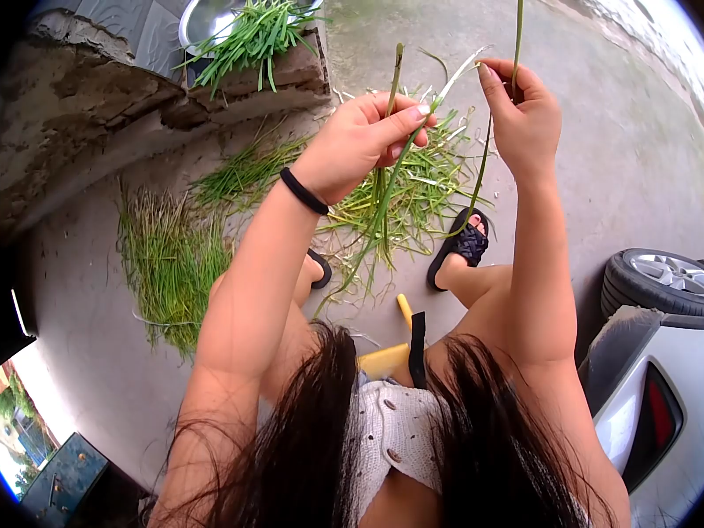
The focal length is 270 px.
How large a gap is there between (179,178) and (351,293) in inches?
26.61

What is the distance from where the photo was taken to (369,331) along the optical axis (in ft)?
2.634

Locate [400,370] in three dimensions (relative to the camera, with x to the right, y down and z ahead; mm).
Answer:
(101, 224, 529)

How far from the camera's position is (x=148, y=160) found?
69.6 cm

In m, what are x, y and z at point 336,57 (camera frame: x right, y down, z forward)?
(-0.047, -0.582, 0.598)

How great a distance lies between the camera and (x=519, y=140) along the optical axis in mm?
169

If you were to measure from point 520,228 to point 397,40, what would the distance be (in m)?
0.711

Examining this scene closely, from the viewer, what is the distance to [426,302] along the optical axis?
30.60 inches

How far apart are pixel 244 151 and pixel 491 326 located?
72.6 cm

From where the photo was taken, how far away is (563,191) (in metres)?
0.660

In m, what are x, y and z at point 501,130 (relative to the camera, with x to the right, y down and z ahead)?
(0.123, -0.111, 0.178)

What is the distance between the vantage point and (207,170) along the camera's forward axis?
70.7 centimetres

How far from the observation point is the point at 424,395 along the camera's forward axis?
336 mm

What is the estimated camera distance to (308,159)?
188 millimetres

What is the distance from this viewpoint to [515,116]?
164mm
